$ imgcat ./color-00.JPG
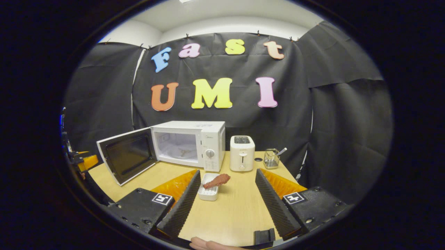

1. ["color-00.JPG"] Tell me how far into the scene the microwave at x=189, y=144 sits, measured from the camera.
88.5 centimetres.
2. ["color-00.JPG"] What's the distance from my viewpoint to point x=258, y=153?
82.1 centimetres.
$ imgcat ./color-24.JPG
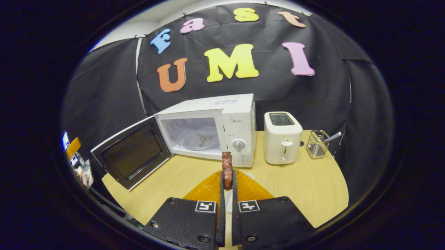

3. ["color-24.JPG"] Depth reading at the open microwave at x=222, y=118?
33.3 centimetres.
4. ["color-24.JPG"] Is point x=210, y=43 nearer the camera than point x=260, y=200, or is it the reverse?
Point x=260, y=200.
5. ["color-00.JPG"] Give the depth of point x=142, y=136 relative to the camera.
52.8 centimetres.
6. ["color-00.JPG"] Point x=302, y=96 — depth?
79.8 centimetres.
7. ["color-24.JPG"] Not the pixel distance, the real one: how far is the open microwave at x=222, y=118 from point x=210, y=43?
72.2 centimetres.
